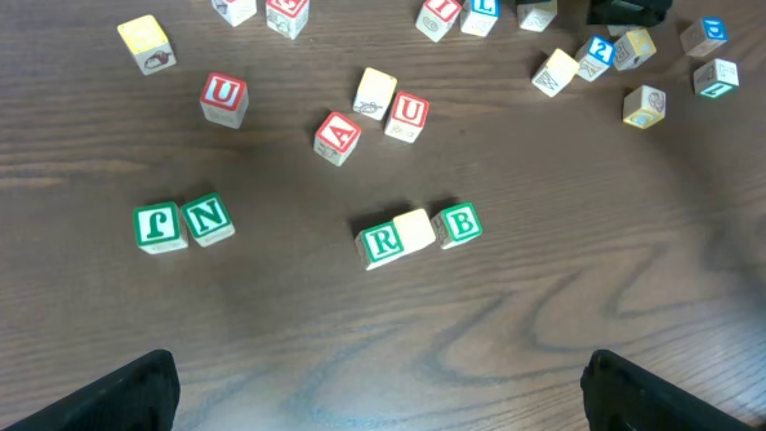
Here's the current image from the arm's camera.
**Question:** If a scanner read this picture from top to bottom, which of the yellow block @ <139, 31> or the red-faced cube @ <223, 101> would get scanned last?
**Answer:** The red-faced cube

**Question:** In a NumPy image array indexed as img[row, col] with row 0 at the top, is the row index of the yellow block @ <139, 31> larger than that of the red-faced cube @ <223, 101>?
**Answer:** No

**Question:** Measuring the gap starting at the red-faced cube @ <223, 101> and ending at the gripper, which direction would the ruler point, from the camera's view, left or right?
**Answer:** Right

**Question:** From the camera's view, which way should the gripper move to reach the yellow block @ <139, 31>: left or right?
**Answer:** Left

